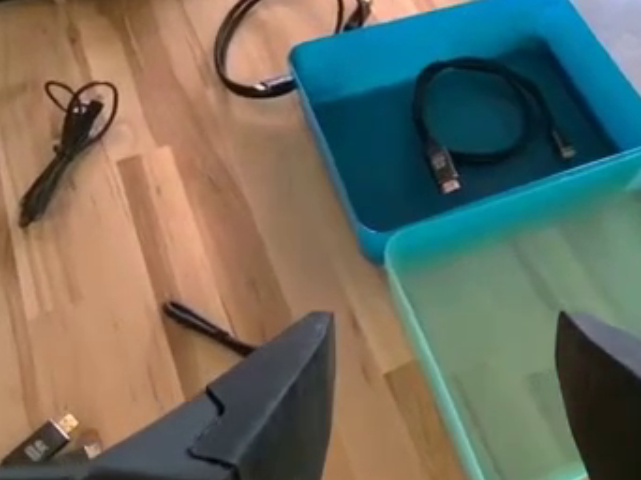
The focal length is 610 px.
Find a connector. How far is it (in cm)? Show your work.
Position in the image: (437, 154)
Endpoints: (431, 140), (452, 191)
Size in pixels = √((452 - 431)² + (191 - 140)²) = 55 px
True size ≈ 4.8 cm
Depth = focal length × true size / size in pixels = 610 × 4.8 / 55 = 53.2 cm
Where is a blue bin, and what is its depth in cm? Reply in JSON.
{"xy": [521, 29], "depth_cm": 57.5}
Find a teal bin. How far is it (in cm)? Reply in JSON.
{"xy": [617, 240], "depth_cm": 50.0}
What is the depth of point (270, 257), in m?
0.474
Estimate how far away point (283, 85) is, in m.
0.531
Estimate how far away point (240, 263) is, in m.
0.470
